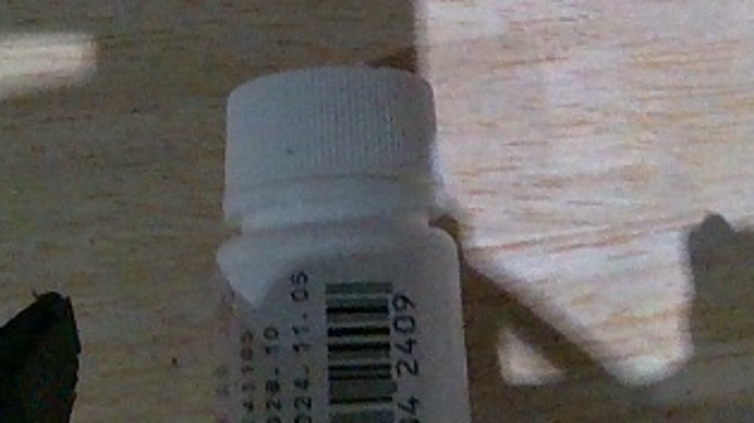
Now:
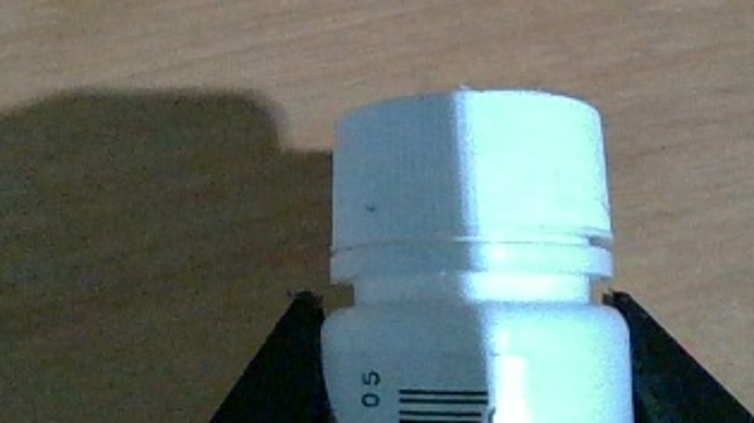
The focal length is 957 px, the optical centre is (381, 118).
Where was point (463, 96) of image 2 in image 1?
moved
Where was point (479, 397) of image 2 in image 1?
moved
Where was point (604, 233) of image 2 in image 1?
moved
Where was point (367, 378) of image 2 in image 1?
moved
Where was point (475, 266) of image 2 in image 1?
moved
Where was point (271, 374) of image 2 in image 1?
on the gripper
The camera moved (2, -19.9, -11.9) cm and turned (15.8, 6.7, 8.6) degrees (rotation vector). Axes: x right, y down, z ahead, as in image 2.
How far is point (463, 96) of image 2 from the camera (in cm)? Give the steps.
Match in image 1: it moved, so can't triangulate
Depth: about 8.5 cm
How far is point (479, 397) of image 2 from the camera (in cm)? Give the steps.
Match in image 1: it moved, so can't triangulate
Depth: about 7.6 cm
